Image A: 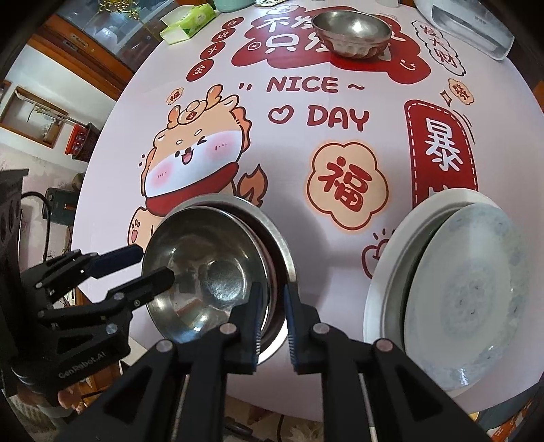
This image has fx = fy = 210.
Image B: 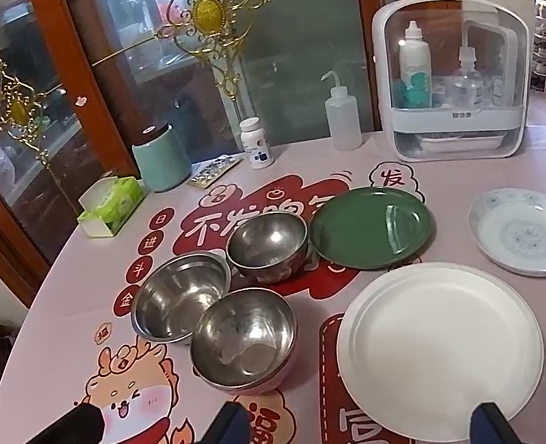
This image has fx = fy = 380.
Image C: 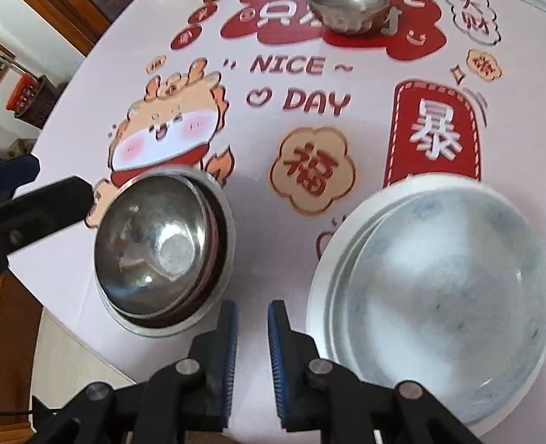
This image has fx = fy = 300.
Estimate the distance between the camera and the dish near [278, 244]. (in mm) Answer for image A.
roughly 142 mm
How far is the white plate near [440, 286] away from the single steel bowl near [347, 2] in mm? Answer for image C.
roughly 346 mm
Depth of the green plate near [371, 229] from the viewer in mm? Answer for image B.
roughly 537 mm
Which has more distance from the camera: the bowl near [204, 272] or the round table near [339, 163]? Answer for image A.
the round table
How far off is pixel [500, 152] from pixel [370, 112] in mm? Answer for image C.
roughly 147 mm
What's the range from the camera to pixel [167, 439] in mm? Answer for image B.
roughly 377 mm
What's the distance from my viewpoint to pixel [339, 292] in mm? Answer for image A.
roughly 179 mm
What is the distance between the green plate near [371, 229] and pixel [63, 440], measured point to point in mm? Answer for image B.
roughly 488 mm
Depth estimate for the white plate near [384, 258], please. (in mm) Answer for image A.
roughly 156 mm
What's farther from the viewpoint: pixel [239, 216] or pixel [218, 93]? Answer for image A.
pixel [218, 93]
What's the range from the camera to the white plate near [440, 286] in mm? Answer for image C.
roughly 203 mm
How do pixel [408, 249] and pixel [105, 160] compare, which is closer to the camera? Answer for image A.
pixel [408, 249]
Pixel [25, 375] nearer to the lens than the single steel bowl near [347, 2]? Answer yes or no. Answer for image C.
no
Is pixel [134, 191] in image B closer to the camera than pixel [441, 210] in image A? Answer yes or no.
no
